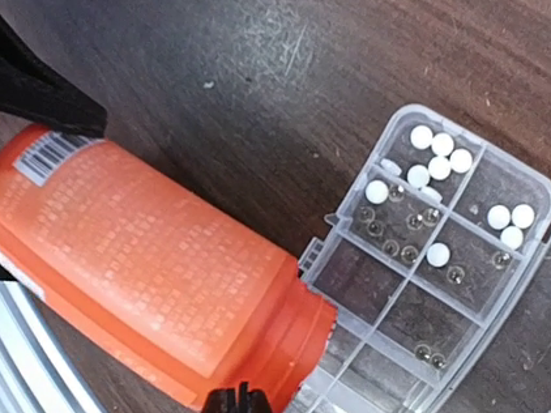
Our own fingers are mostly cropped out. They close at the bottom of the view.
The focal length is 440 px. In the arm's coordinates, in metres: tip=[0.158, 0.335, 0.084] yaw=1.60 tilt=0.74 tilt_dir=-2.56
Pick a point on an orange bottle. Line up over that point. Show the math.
Orange bottle: at (195, 302)
Where the gripper would land: (319, 346)
Error right in the picture ≈ -0.009 m
Error up in the picture ≈ 0.024 m
Picture right, in the arm's axes = (cos(yaw), sin(yaw)) = (cos(1.60), sin(1.60)) = (-0.029, 1.000)
Picture up, in the arm's axes = (-sin(yaw), cos(yaw)) = (-1.000, -0.029)
Move = error right * picture right + error up * picture up = -0.009 * (-0.029, 1.000) + 0.024 * (-1.000, -0.029) = (-0.024, -0.010) m
New position = tip + move = (0.158, 0.335) + (-0.024, -0.010) = (0.134, 0.325) m
Length of the move = sqrt((-0.024)^2 + (-0.010)^2) = 0.026 m
Already lined up (within 0.02 m)? 0.026 >= 0.02, so no
